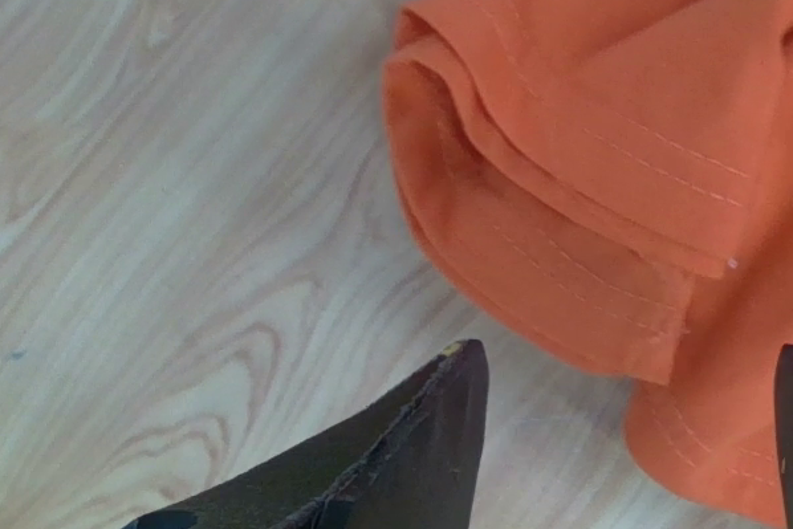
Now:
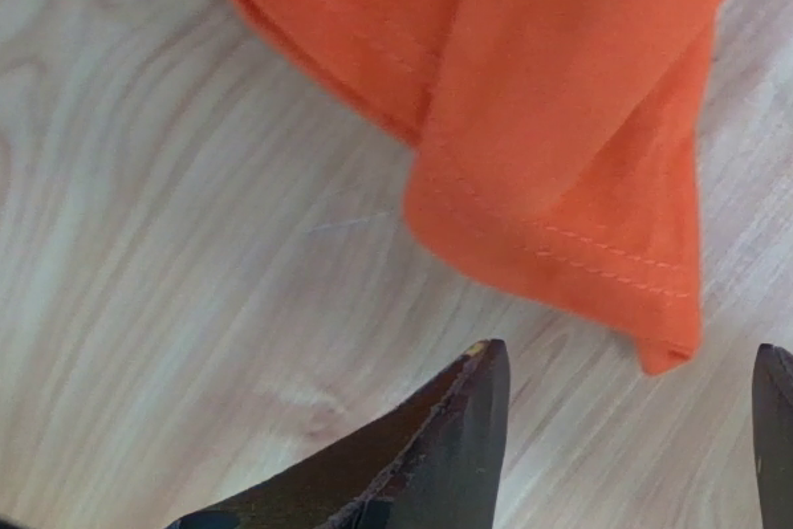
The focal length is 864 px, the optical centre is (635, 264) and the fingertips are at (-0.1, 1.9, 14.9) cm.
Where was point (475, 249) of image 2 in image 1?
[684, 474]
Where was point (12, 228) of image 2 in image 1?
[272, 408]
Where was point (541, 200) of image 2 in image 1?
[743, 430]
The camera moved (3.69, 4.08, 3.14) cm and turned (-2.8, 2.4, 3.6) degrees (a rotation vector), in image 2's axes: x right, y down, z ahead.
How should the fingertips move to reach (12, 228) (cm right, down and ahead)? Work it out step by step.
Same point in image 1: (272, 408)
Lens distortion: small
Corrected for the turn = (272, 408) rotated by (2.8, -2.4, -3.6) degrees = (240, 391)
Parallax in x = 240 − 12 = 228 px
Pixels from centre = 240 − 635 = -395 px
Depth = (focal length × move right − pixels from centre × move ahead) ÷ parallax = (864 × 3.69 − (-395) × 3.14) ÷ 228 = (3188.16 − (-1240.3)) ÷ 228 = 4428.46 ÷ 228 = 19.4 cm
Right of the camera ≈ -14.2 cm
Down from the camera ≈ -0.8 cm
From the fingertips = (right, down, depth) − fingertips = (-14.2, -0.8, 19.4) − (-0.1, 1.9, 14.9) = (-14.1, -2.7, 4.5) cm
Between the fingers? no
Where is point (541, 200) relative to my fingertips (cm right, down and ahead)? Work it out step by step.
Same point in image 1: (743, 430)
Lens distortion: small
Corrected for the turn = (743, 430) rotated by (2.8, -2.4, -3.6) degrees = (714, 380)
Parallax in y = 380 − 200 = 180 px
Pixels from centre = 380 − 264 = 116 px
Depth = (focal length × move down − pixels from centre × move ahead) ÷ parallax = (864 × 4.08 − 116 × 3.14) ÷ 180 = (3525.12 − 364.24) ÷ 180 = 3160.88 ÷ 180 = 17.6 cm
Right of the camera = (x − centre x) × depth ÷ focal length = (541 − 635) × 17.6 ÷ 864 = -1.9 cm
Down from the camera = (y − centre y) × depth ÷ focal length = (200 − 264) × 17.6 ÷ 864 = -1.3 cm
From the fingertips = (right, down, depth) − fingertips = (-1.9, -1.3, 17.6) − (-0.1, 1.9, 14.9) = (-1.8, -3.2, 2.7) cm
Between the fingers? no
